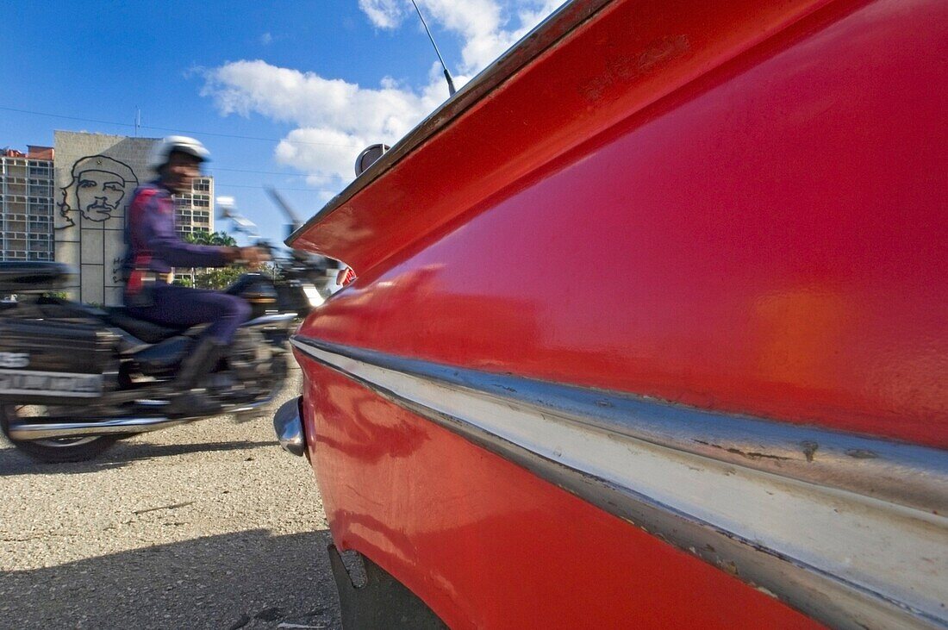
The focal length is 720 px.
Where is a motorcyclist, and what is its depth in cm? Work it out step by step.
Position in the image: (171, 253)
Endpoints: (160, 141), (204, 412)
Apparent size = sqrt((204 - 160)^2 + (412 - 141)^2) = 275 px
Physical size ≈ 135.1 cm
Distance from the camera = focal length * physical size / apparent size = 720 * 135.1 / 275 = 353.7 cm
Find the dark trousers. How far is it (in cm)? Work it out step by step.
Position in the image: (196, 310)
Endpoints: (128, 307), (248, 316)
Apparent size = sqrt((248 - 128)^2 + (316 - 307)^2) = 120 px
Physical size ≈ 59.9 cm
Distance from the camera = focal length * physical size / apparent size = 720 * 59.9 / 120 = 359.4 cm
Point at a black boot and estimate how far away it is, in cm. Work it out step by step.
Position in the image: (196, 380)
Endpoints: (180, 417), (210, 338)
Apparent size = sqrt((210 - 180)^2 + (417 - 338)^2) = 85 px
Physical size ≈ 41.0 cm
Distance from the camera = focal length * physical size / apparent size = 720 * 41.0 / 85 = 347.3 cm
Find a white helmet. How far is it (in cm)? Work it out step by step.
Position in the image: (174, 146)
Endpoints: (149, 155), (202, 146)
Apparent size = sqrt((202 - 149)^2 + (155 - 146)^2) = 54 px
Physical size ≈ 27.8 cm
Distance from the camera = focal length * physical size / apparent size = 720 * 27.8 / 54 = 370.7 cm
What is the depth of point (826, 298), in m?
1.02
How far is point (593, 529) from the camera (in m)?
1.15
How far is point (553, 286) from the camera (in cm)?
121.6
